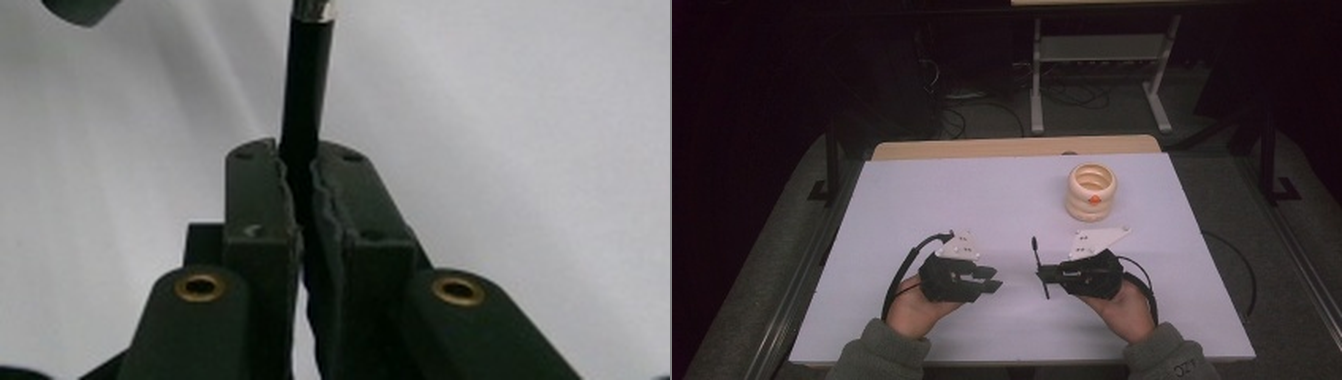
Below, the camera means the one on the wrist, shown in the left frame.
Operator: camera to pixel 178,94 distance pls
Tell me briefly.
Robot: Close to 23.9 cm.
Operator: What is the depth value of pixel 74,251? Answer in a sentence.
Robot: It's roughly 19.8 cm from the lens.
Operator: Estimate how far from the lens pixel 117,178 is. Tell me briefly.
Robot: Depth: 21.5 cm.
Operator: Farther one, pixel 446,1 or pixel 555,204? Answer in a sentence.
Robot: It would be pixel 446,1.
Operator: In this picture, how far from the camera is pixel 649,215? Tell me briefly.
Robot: Depth: 22.4 cm.
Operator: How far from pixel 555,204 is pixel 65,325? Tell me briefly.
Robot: Roughly 16.7 cm.
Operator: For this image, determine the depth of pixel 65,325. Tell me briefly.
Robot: 18.4 cm from the camera.
